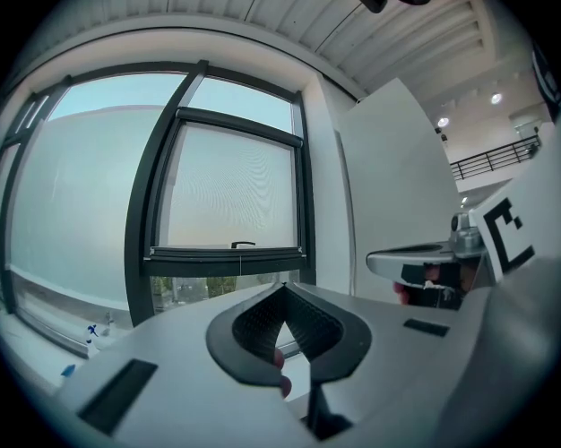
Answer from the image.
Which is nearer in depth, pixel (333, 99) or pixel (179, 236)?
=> pixel (179, 236)
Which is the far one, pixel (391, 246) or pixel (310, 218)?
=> pixel (310, 218)
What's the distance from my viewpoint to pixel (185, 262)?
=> approximately 53.6 centimetres
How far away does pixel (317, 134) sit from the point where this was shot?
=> approximately 81.8 centimetres
